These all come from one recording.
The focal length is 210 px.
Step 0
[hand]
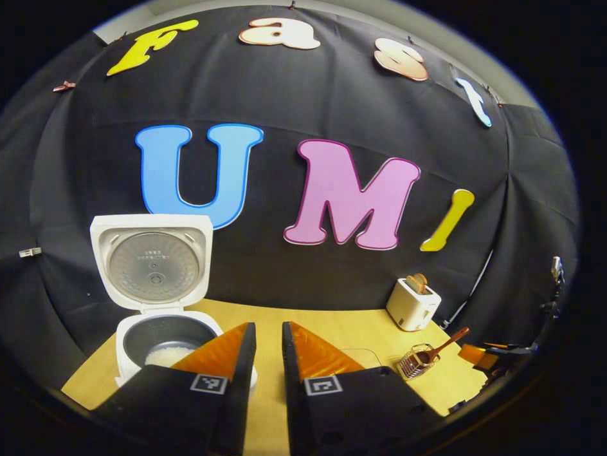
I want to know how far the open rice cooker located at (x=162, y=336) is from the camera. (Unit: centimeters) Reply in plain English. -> Measured from the camera, the open rice cooker located at (x=162, y=336) is 34 centimeters away.
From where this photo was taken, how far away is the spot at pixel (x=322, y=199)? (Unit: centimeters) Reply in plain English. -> The camera's distance to the spot at pixel (x=322, y=199) comes out to 52 centimeters.
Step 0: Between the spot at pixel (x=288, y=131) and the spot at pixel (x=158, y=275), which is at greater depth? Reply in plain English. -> Ranking the spot at pixel (x=288, y=131) and the spot at pixel (x=158, y=275) by depth, the farther comes out as the spot at pixel (x=288, y=131).
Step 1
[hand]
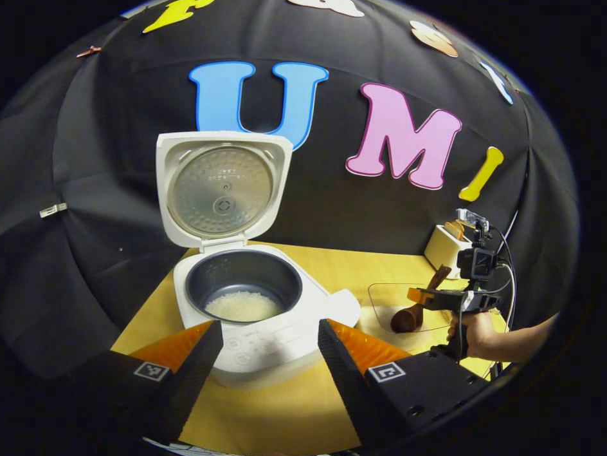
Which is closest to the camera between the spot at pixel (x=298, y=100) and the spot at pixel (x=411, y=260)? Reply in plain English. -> Comparing the spot at pixel (x=298, y=100) and the spot at pixel (x=411, y=260), the smaller distance from the camera belongs to the spot at pixel (x=298, y=100).
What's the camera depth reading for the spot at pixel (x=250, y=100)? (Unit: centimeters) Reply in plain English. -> The depth of the spot at pixel (x=250, y=100) is 39 centimeters.
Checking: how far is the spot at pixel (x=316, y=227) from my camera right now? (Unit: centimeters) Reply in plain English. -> The spot at pixel (x=316, y=227) appears at a camera distance of 67 centimeters.
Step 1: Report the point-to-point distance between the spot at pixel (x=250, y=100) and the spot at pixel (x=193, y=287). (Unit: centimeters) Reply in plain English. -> Straight-line distance, the spot at pixel (x=250, y=100) to the spot at pixel (x=193, y=287): 48 centimeters.
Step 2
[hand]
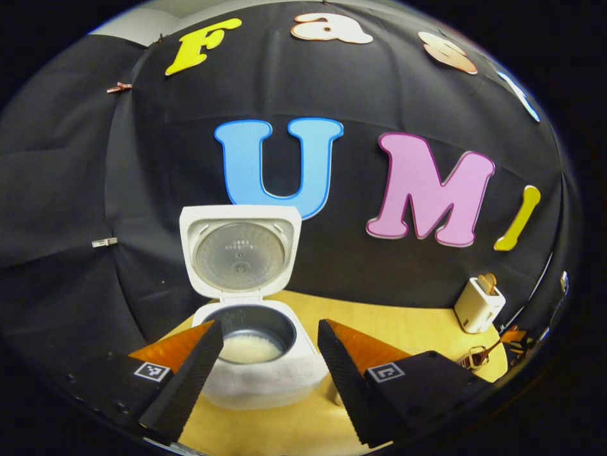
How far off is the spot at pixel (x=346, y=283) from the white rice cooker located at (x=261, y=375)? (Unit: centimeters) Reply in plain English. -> Going straight from the white rice cooker located at (x=261, y=375) to the spot at pixel (x=346, y=283) covers 47 centimeters.
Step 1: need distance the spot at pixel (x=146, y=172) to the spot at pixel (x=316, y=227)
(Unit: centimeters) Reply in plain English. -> The estimated distance from the spot at pixel (x=316, y=227) to the spot at pixel (x=146, y=172) is 57 centimeters.
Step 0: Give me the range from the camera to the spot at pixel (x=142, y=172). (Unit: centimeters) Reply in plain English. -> The image puts the spot at pixel (x=142, y=172) at a depth of 40 centimeters.
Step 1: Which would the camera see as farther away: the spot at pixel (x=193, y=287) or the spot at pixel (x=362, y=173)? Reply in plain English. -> In terms of distance to the camera, between the spot at pixel (x=193, y=287) and the spot at pixel (x=362, y=173) the larger belongs to the spot at pixel (x=362, y=173).
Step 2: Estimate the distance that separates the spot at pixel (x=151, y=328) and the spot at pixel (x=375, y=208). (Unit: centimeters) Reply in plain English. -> The spot at pixel (x=375, y=208) lies at a distance from the spot at pixel (x=151, y=328) of about 103 centimeters.
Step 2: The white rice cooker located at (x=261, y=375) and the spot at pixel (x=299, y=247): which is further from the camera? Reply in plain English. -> Of the white rice cooker located at (x=261, y=375) and the spot at pixel (x=299, y=247), the more remote from the camera is the spot at pixel (x=299, y=247).
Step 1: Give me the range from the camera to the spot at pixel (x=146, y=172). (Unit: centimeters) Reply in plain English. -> In camera coordinates, the spot at pixel (x=146, y=172) has a depth of 46 centimeters.
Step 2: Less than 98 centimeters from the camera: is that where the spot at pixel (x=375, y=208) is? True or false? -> true
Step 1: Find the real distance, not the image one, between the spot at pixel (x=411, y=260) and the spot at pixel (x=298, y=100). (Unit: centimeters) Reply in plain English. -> The distance separating the spot at pixel (x=411, y=260) and the spot at pixel (x=298, y=100) is roughly 76 centimeters.
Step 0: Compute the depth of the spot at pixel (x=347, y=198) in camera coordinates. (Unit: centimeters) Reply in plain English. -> The spot at pixel (x=347, y=198) is at a depth of 53 centimeters.
